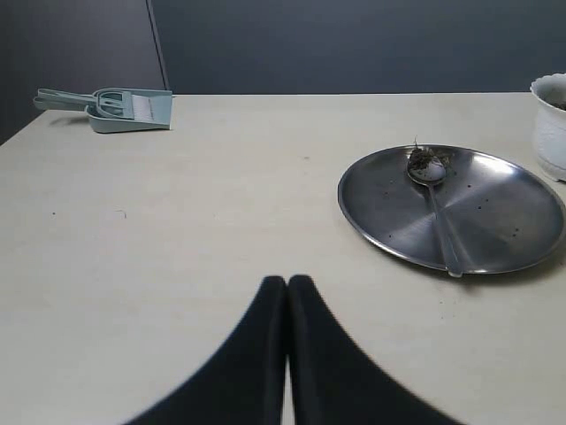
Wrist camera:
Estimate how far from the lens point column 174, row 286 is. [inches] Roughly 14.1 in
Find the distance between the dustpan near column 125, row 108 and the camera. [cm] Roughly 62.3 cm
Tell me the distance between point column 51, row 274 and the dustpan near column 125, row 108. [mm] Roughly 315 mm
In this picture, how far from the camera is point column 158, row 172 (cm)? Roughly 50.6 cm
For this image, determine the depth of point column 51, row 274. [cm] Roughly 37.3 cm
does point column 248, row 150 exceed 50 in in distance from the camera No
